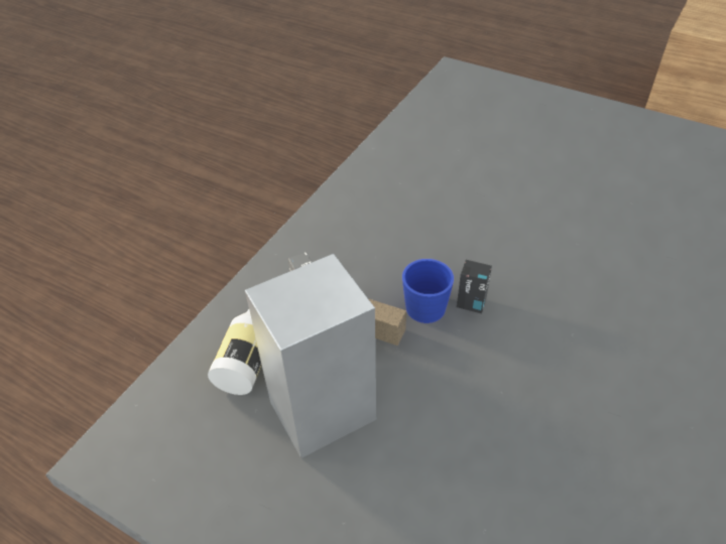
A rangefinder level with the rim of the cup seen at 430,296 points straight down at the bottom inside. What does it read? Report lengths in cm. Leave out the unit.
6
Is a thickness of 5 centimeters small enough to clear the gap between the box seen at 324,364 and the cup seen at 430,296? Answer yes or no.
yes
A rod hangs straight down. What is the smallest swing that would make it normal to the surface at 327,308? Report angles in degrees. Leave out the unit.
0
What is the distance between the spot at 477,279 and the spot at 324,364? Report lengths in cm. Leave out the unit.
29
